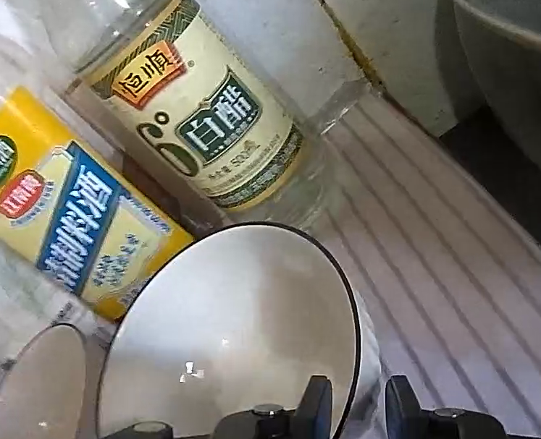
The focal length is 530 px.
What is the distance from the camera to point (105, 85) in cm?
23.0

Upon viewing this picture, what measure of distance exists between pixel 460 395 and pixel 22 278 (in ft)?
0.865

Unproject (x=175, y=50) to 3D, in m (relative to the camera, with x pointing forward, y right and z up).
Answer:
(0.225, -0.043, 0.074)

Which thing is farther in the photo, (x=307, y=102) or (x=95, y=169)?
(x=307, y=102)

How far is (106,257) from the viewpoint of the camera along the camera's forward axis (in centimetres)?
27.2

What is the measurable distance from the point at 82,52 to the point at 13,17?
0.234 feet

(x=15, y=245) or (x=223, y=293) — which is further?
(x=15, y=245)

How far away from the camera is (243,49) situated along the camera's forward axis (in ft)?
0.983

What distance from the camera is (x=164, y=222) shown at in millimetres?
279

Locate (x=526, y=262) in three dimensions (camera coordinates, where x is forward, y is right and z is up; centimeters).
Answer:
(19.2, 10.0, -1.6)

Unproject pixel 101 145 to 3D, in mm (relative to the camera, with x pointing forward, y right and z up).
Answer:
(270, -89, 39)

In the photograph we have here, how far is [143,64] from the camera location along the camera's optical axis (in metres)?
0.223

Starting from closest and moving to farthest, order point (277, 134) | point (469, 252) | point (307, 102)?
point (469, 252) → point (277, 134) → point (307, 102)

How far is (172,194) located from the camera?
0.293m

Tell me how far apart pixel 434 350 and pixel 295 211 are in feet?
0.375

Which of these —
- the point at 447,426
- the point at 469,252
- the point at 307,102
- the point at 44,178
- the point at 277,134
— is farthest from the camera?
the point at 307,102

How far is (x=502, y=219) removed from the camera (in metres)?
0.212

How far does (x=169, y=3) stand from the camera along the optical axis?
0.221 meters

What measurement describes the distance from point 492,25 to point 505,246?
0.336 ft

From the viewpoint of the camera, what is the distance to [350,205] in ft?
0.912

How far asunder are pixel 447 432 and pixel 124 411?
0.136 m

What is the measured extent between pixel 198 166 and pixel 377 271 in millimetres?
99
